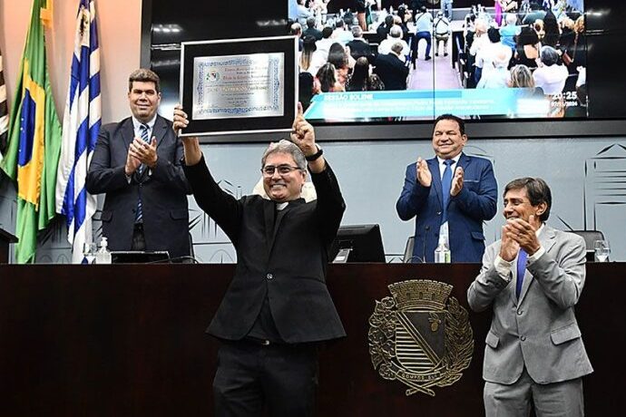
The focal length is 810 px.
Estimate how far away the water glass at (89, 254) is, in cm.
391.9
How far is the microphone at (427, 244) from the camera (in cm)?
407.0
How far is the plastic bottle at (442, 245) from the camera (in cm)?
388.5
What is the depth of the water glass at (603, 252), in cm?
390.2
